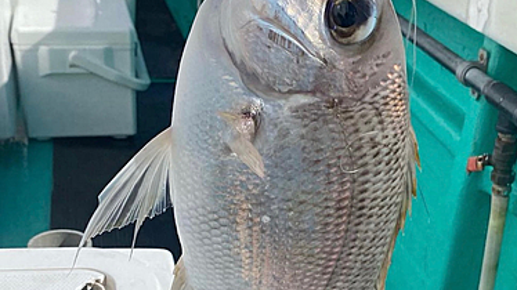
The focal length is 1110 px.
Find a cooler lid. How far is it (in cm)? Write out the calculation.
Pixel: (72, 17)
Edges: (14, 15), (130, 18)
Size in the image = √((130 − 14)² + (18 − 15)²) = 116 px
Real size ≈ 33.0 cm
Distance = focal length × real size ÷ size in the image = 1110 × 33.0 ÷ 116 = 315.8 cm
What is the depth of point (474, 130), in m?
1.705
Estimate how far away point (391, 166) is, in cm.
120.4
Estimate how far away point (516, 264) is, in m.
1.686
